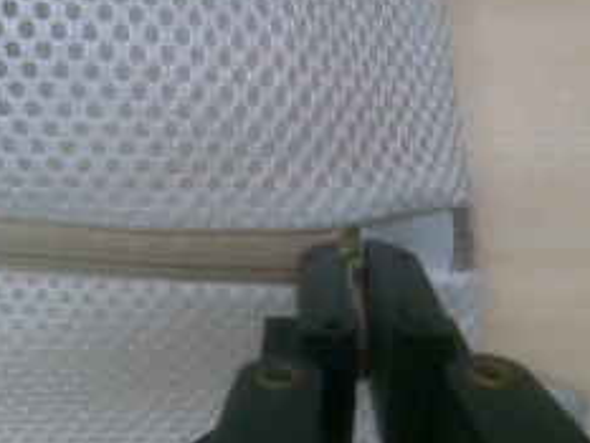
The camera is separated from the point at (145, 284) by 118mm.
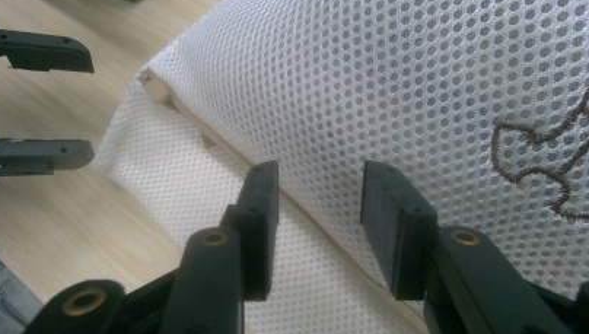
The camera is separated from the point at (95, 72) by 239mm.
